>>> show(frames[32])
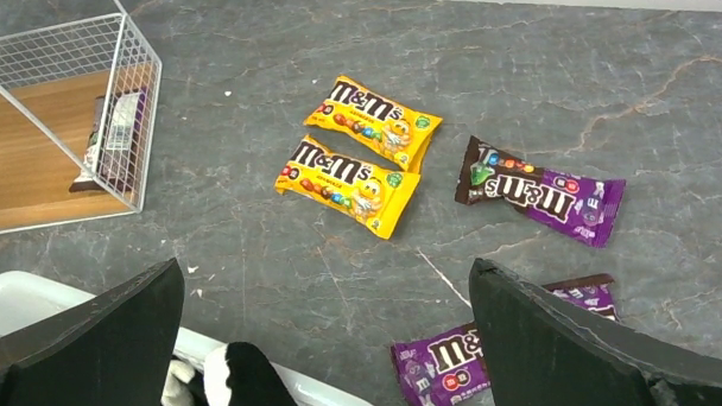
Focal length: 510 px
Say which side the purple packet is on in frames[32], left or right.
right

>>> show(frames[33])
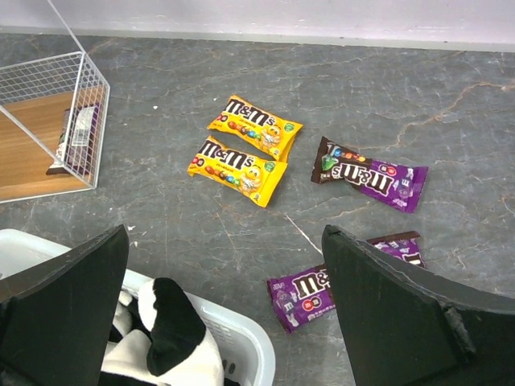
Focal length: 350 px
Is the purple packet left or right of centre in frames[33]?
right

